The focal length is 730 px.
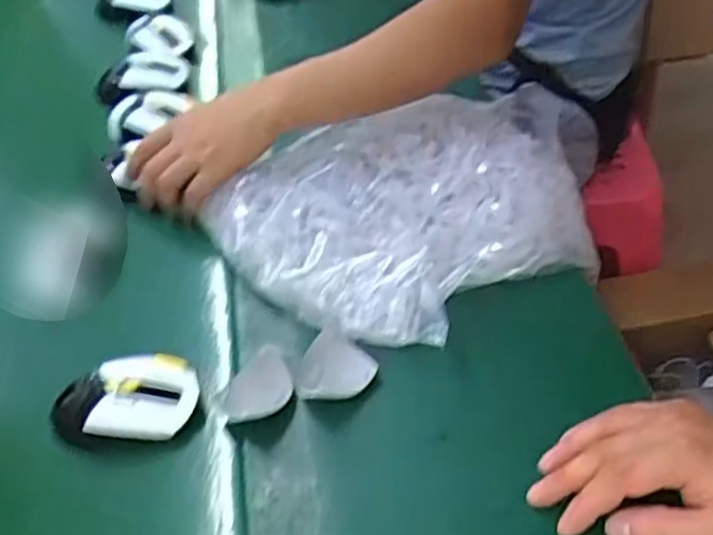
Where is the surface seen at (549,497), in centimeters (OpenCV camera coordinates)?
(12.4, 14.8, 45.3)

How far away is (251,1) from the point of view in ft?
3.33

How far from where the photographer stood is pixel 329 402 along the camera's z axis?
0.54 m

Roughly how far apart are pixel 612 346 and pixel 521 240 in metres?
0.12

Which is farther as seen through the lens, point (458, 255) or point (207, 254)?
point (207, 254)

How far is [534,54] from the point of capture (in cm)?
85.8

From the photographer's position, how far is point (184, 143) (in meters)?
0.78

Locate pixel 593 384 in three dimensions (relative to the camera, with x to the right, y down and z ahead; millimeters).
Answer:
(195, 96, 581)

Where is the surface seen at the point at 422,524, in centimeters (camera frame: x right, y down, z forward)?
(4.3, 16.5, 45.8)

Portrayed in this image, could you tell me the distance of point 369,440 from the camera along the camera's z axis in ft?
1.68

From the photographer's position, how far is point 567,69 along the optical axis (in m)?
0.87

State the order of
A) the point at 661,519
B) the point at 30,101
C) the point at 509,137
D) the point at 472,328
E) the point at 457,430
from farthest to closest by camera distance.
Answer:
1. the point at 30,101
2. the point at 509,137
3. the point at 472,328
4. the point at 457,430
5. the point at 661,519

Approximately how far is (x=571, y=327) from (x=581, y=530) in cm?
20.9

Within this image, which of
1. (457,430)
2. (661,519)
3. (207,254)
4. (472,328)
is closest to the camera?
(661,519)

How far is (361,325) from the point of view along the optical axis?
0.58 metres

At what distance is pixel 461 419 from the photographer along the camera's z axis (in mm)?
527

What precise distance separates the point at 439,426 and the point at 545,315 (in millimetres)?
150

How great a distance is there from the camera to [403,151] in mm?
710

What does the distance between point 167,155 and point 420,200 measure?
23.6 centimetres

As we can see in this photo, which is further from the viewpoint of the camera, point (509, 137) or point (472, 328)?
point (509, 137)

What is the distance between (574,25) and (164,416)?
0.61 m

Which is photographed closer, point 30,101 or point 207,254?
point 207,254

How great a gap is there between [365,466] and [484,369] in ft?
0.42
